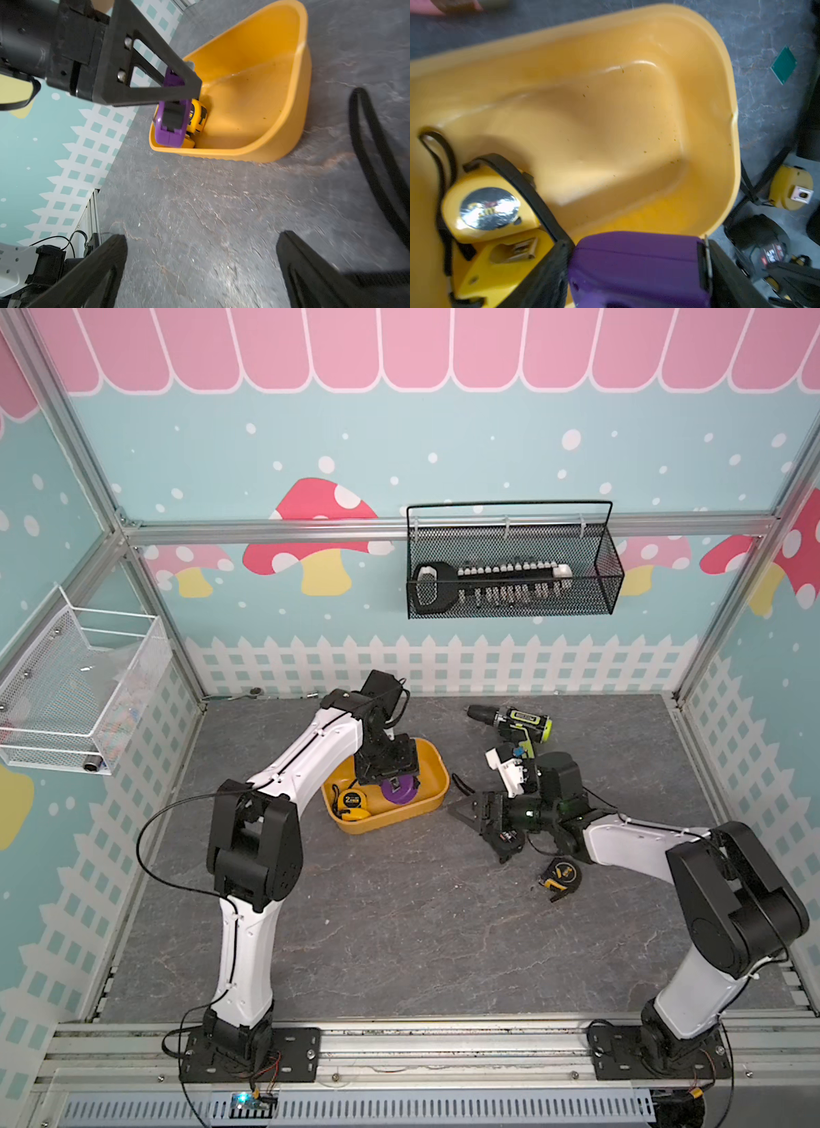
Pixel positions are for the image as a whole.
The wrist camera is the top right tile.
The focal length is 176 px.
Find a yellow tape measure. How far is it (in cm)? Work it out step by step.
Position in the image: (789, 188)
Edges: (786, 209), (796, 167)
Span in pixels = sqrt((796 - 786)^2 + (209 - 167)^2) = 43 px
Real span ≈ 5.7 cm
Distance = focal length * real span / span in pixels = 176 * 5.7 / 43 = 23.3 cm
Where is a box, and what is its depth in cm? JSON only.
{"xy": [624, 109], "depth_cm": 17.4}
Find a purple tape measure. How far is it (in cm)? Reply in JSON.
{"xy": [637, 267], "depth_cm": 7.5}
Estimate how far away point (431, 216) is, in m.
0.138
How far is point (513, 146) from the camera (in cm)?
15.5
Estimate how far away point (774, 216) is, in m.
0.271
